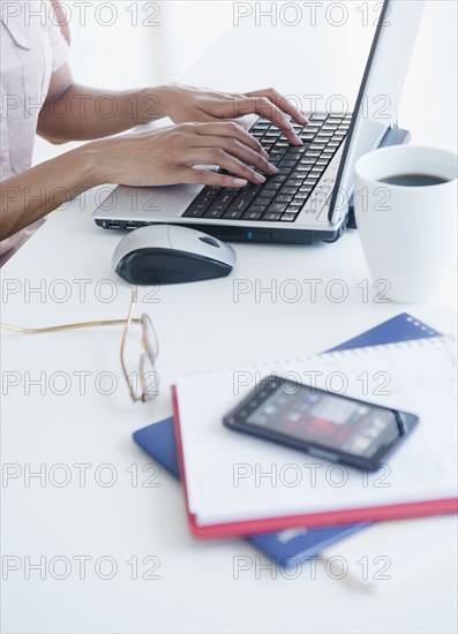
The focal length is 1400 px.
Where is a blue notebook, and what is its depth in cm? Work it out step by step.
Position in the image: (291, 538)
Opposite edges: (249, 538), (425, 324)
Apparent size = √((425 − 249)² + (538 − 324)²) = 277 px
Physical size ≈ 17.0 cm
Distance from the camera = focal length × physical size ÷ apparent size = 1400 × 17.0 ÷ 277 = 85.9 cm
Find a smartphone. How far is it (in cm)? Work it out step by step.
Position in the image: (322, 422)
Opposite edges: (237, 406), (403, 438)
Apparent size = √((403 − 237)² + (438 − 406)²) = 169 px
Physical size ≈ 10.2 cm
Distance from the camera = focal length × physical size ÷ apparent size = 1400 × 10.2 ÷ 169 = 84.5 cm
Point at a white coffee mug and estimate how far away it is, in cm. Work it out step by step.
Position in the image: (407, 220)
Opposite edges: (402, 146), (415, 302)
Apparent size = √((415 − 402)² + (302 − 146)²) = 157 px
Physical size ≈ 11.0 cm
Distance from the camera = focal length × physical size ÷ apparent size = 1400 × 11.0 ÷ 157 = 98.1 cm
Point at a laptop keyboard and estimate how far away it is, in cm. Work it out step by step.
Position in the image: (282, 183)
Opposite edges: (182, 217), (351, 118)
Apparent size = √((351 − 182)² + (217 − 118)²) = 196 px
Physical size ≈ 15.9 cm
Distance from the camera = focal length × physical size ÷ apparent size = 1400 × 15.9 ÷ 196 = 113.6 cm
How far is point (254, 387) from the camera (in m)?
0.890
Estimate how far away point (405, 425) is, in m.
0.841
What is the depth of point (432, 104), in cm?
132.0
